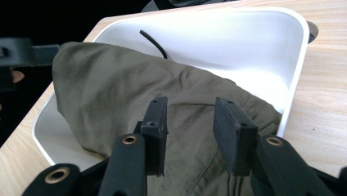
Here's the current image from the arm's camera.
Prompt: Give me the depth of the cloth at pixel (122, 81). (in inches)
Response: roughly 8.9 inches

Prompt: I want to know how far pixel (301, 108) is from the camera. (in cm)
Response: roughly 18.6 centimeters

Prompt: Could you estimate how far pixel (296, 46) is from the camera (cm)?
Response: roughly 14.6 centimeters

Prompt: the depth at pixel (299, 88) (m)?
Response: roughly 0.197 meters

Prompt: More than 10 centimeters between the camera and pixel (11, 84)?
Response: yes

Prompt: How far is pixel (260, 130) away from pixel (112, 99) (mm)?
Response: roughly 173 millimeters

